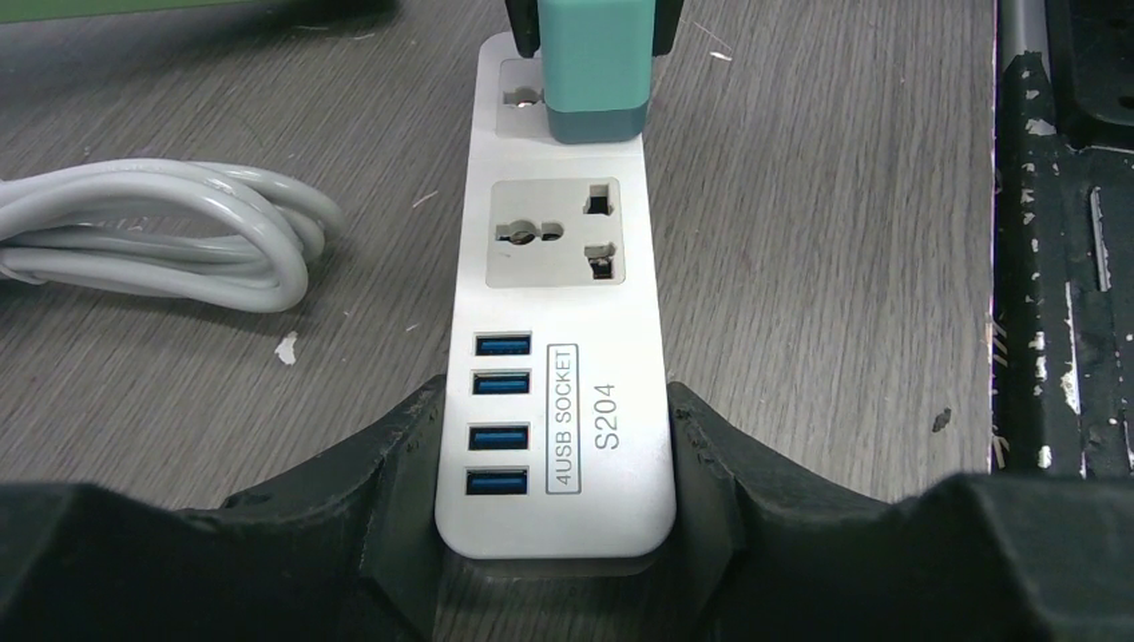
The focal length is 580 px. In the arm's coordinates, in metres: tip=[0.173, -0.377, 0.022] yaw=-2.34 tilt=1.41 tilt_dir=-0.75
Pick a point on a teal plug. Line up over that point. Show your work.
Teal plug: at (597, 32)
Spot straight below the gripper: (557, 394)
Offset right in the image ≈ 0.014 m
Offset up in the image ≈ 0.062 m
Image right, in the arm's axes = (cos(yaw), sin(yaw)) = (cos(-2.34), sin(-2.34)) = (-0.696, -0.718)
Image up, in the arm's axes = (-sin(yaw), cos(yaw)) = (0.718, -0.696)
Move = offset right · image right + offset up · image up = 0.014 · (-0.696, -0.718) + 0.062 · (0.718, -0.696) = (0.035, -0.053) m
New position = tip + move = (0.173, -0.377) + (0.035, -0.053) = (0.208, -0.430) m
Distance to move = √(0.035² + (-0.053)²) = 0.064 m
Lined up before the move (within 0.02 m)? 0.064 ≥ 0.02, so no
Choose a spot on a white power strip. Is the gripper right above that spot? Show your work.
White power strip: at (556, 455)
Spot straight below the gripper: (557, 394)
Offset right in the image ≈ 0.002 m
Offset up in the image ≈ -0.024 m
Image right, in the arm's axes = (cos(yaw), sin(yaw)) = (cos(-2.34), sin(-2.34)) = (-0.696, -0.718)
Image up, in the arm's axes = (-sin(yaw), cos(yaw)) = (0.718, -0.696)
Move = offset right · image right + offset up · image up = 0.002 · (-0.696, -0.718) + (-0.024) · (0.718, -0.696) = (-0.019, 0.015) m
New position = tip + move = (0.173, -0.377) + (-0.019, 0.015) = (0.154, -0.362) m
Distance to move = √((-0.019)² + 0.015²) = 0.024 m
Lined up (within 0.02 m)? 0.024 ≥ 0.02, so no
